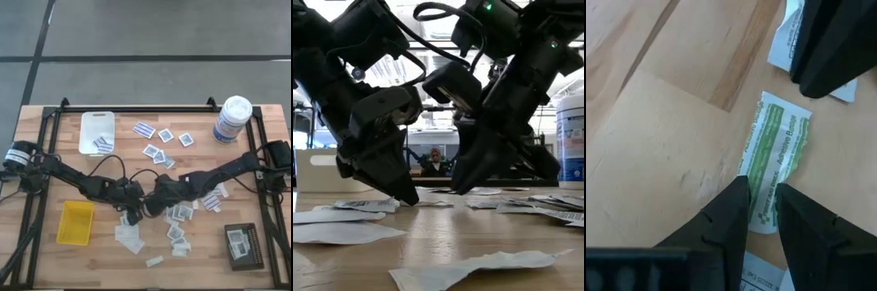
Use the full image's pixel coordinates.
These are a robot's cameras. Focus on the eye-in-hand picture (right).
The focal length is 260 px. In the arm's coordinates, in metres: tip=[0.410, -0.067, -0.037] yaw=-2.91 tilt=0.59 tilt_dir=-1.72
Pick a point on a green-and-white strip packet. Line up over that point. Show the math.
Green-and-white strip packet: pixel (776, 149)
Spot straight below the gripper: (758, 193)
Error right in the picture ≈ 0.008 m
Error up in the picture ≈ 0.019 m
Picture right, in the arm's axes = (cos(yaw), sin(yaw)) = (cos(-2.91), sin(-2.91)) = (-0.973, -0.230)
Picture up, in the arm's axes = (-sin(yaw), cos(yaw)) = (0.230, -0.973)
Move = error right × picture right + error up × picture up = 0.008 × (-0.973, -0.230) + 0.019 × (0.230, -0.973) = (-0.003, -0.020) m
New position = tip + move = (0.410, -0.067) + (-0.003, -0.020) = (0.407, -0.087) m
Length of the move = √((-0.003)² + (-0.020)²) = 0.02022 m
Lined up before the move (within 0.02 m)? 0.02022 ≥ 0.02, so no
